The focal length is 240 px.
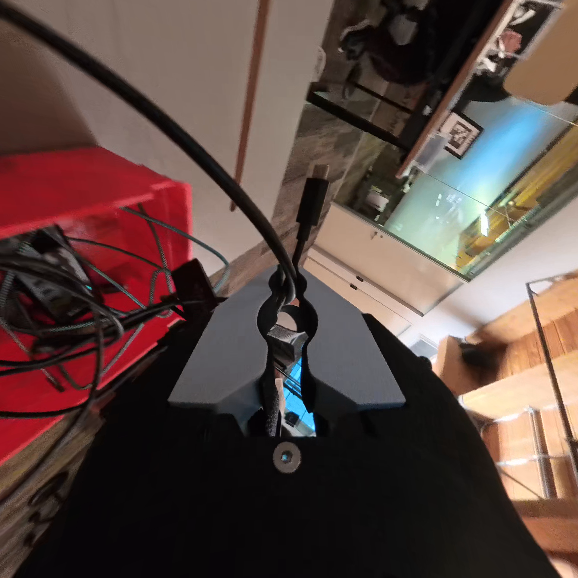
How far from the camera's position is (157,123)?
0.073 meters

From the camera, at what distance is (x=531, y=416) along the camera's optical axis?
261.3cm

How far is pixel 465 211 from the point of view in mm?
3193

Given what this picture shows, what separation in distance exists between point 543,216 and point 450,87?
2.830 m

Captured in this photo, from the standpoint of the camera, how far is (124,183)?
185 millimetres

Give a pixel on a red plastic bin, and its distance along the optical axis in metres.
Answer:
(94,200), 0.159 metres

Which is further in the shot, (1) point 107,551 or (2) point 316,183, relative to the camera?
(2) point 316,183

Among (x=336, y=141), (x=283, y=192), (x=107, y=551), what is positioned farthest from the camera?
(x=336, y=141)

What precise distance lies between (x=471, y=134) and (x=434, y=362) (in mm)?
3956

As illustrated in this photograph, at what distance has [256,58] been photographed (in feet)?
1.034

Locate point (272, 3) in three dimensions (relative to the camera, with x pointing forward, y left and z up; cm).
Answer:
(28.8, 1.9, 34.0)

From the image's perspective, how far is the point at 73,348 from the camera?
214 millimetres

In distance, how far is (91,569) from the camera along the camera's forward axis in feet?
0.123

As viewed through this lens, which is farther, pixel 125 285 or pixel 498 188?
pixel 498 188

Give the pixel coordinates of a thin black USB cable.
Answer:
(166,125)

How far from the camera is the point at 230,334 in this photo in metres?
0.086

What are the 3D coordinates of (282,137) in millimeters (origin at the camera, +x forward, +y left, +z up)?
(472, 12, 295)

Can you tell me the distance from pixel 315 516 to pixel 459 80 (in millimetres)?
1583

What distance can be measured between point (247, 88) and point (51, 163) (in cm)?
26.2
